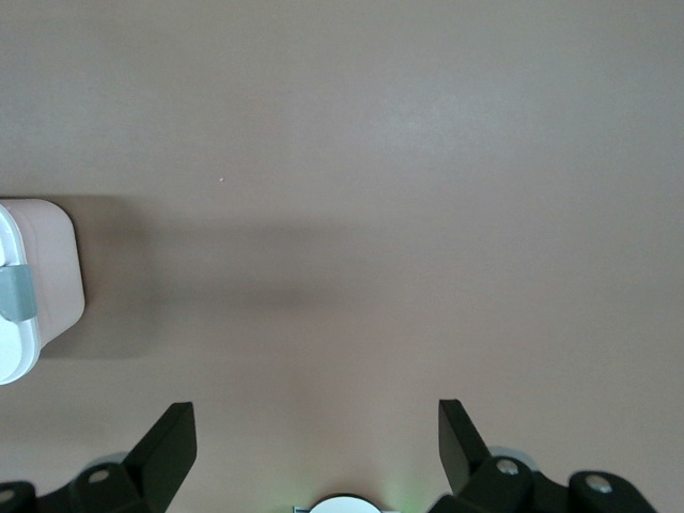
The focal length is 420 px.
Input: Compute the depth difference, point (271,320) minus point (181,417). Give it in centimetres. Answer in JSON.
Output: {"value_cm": 49.2}
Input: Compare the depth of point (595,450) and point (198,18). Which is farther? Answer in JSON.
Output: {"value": "point (595,450)"}
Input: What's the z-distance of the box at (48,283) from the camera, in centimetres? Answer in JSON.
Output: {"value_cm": 52.5}
